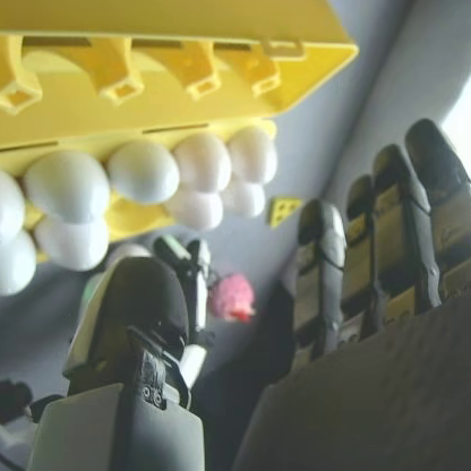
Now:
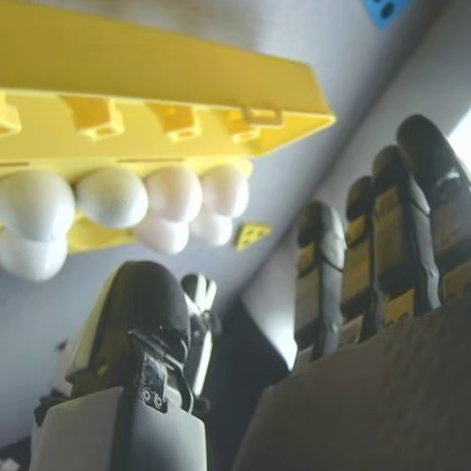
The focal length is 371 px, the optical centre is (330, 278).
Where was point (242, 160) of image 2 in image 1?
[266, 120]
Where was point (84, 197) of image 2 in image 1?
[116, 175]
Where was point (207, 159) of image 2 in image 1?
[231, 121]
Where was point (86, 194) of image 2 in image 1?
[118, 171]
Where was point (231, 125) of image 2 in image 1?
[250, 74]
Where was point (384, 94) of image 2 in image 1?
[401, 31]
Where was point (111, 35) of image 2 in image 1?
out of view
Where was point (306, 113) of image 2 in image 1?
[328, 42]
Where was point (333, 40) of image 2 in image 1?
out of view
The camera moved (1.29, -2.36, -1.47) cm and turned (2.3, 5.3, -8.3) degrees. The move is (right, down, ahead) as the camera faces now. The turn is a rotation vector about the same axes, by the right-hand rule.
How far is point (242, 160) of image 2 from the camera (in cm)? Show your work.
Match in image 1: (266, 120)
Lens distortion: small
With the camera's turn undone = (266, 120) rotated by (-2.3, -5.3, 8.3) degrees = (254, 125)
Parallax in y = 125 - 160 = -35 px
Pixels from centre = 125 - 278 = -153 px
Depth = (focal length * move down - pixels from centre * move ahead) / parallax = (371 * (-2.36) - (-153) * (-1.47)) / (-35) = (-875.56 - 224.91) / (-35) = -1100.47 / (-35) = 31.4 cm
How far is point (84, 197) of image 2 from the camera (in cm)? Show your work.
Match in image 1: (116, 175)
Lens distortion: small
With the camera's turn undone = (116, 175) rotated by (-2.3, -5.3, 8.3) degrees = (88, 152)
Parallax in y = 152 - 197 = -45 px
Pixels from centre = 152 - 278 = -126 px
Depth = (focal length * move down - pixels from centre * move ahead) / parallax = (371 * (-2.36) - (-126) * (-1.47)) / (-45) = (-875.56 - 185.22) / (-45) = -1060.78 / (-45) = 23.6 cm
